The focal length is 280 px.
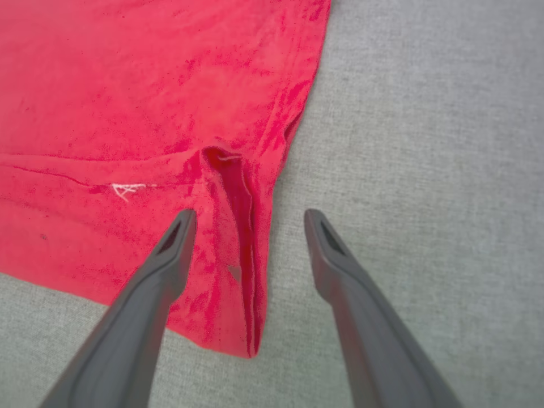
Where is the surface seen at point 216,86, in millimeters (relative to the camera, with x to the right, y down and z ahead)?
(-33, -70, 162)

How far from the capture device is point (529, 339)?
127 mm

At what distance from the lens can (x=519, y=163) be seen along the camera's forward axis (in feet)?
0.48

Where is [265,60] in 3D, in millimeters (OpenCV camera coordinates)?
(-4, -86, 165)

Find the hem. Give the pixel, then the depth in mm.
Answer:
[305,96], 155 mm

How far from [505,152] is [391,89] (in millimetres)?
65

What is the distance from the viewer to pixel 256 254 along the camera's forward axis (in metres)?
0.14

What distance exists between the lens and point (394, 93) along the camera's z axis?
0.16m

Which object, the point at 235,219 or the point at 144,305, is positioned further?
the point at 235,219

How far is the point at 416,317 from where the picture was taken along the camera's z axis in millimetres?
130

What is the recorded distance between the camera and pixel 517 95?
0.16 m

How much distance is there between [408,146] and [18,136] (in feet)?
0.77

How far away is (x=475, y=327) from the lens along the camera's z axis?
12.9 cm

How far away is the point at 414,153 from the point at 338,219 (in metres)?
0.05

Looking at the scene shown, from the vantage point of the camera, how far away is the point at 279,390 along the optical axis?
0.13 meters

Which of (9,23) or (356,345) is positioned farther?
(9,23)

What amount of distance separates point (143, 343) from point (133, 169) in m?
0.11

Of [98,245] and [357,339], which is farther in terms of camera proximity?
[98,245]
